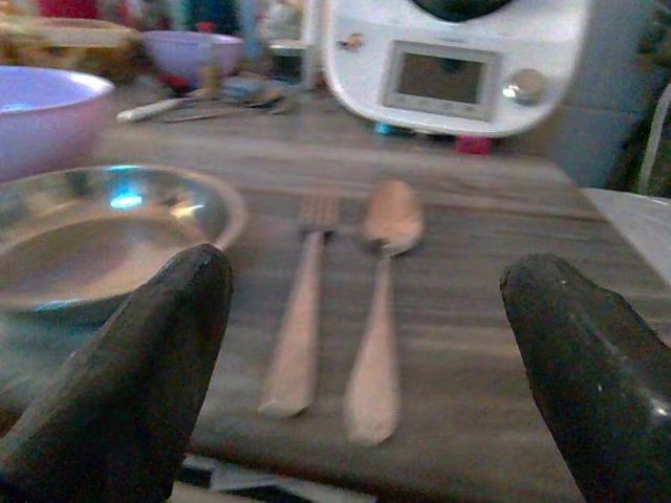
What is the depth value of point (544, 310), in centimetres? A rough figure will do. 8 centimetres
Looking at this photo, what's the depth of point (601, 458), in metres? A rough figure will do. 0.06 metres
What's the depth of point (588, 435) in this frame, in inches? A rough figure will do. 3 inches
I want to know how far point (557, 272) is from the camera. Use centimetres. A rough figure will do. 8 centimetres
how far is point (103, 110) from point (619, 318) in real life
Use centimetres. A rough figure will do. 29 centimetres
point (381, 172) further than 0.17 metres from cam yes
